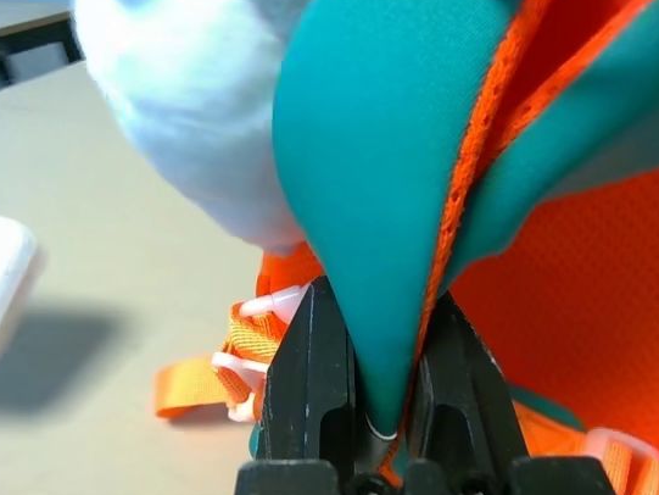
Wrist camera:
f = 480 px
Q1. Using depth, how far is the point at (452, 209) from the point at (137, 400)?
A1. 28.2 centimetres.

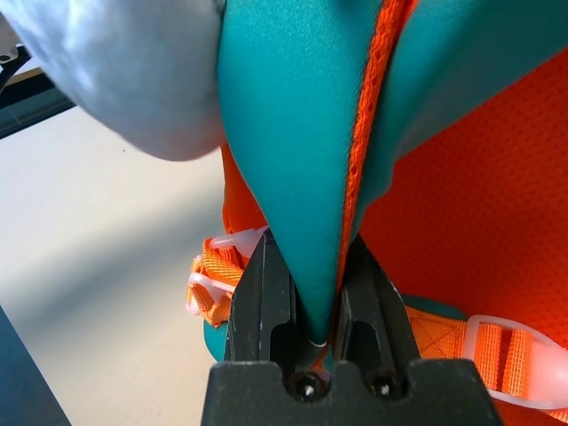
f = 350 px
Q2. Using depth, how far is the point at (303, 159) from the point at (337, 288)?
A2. 3.5 centimetres.

